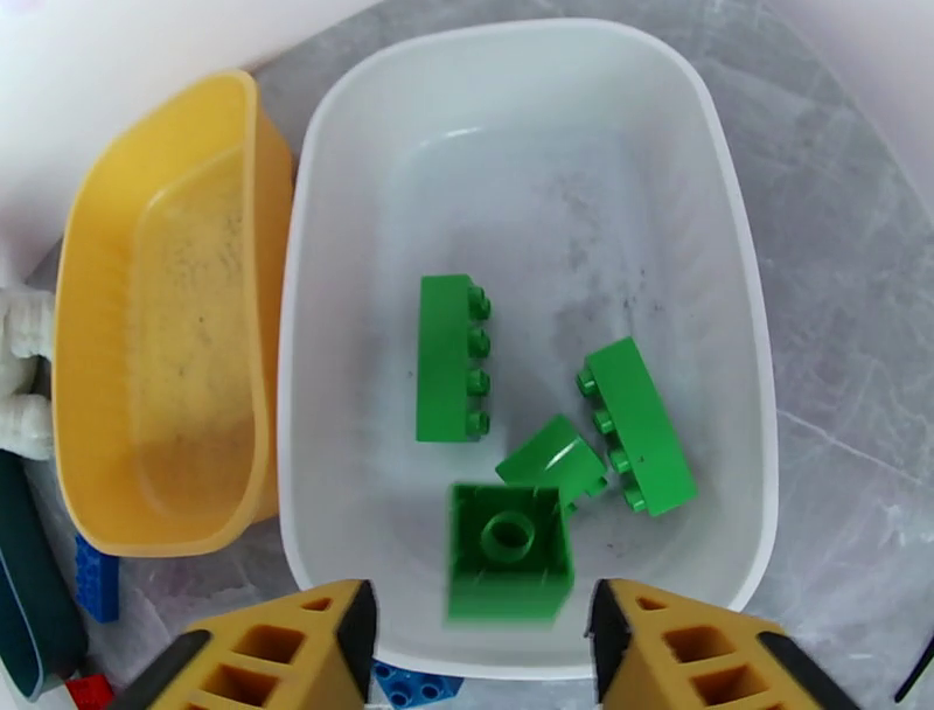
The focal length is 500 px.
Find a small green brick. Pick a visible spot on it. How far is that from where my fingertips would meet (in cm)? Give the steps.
Where the fingertips would meet: pixel (490, 603), depth: about 9.0 cm
Small green brick: pixel (455, 304), depth: about 18.6 cm
Forward = object depth - fingertip depth = 18.6 - 9.0 = 9.6 cm
Right of the fingertips: about -1.1 cm
Down from the fingertips: about -7.0 cm
Distance = sqrt(forward^2 + right^2 + down^2) = sqrt(9.6^2 + (-1.1)^2 + (-7.0)^2) = 11.9 cm
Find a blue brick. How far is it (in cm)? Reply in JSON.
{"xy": [410, 689], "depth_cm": 17.7}
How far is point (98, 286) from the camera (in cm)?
23.5
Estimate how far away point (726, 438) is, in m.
0.16
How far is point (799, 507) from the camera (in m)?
0.18
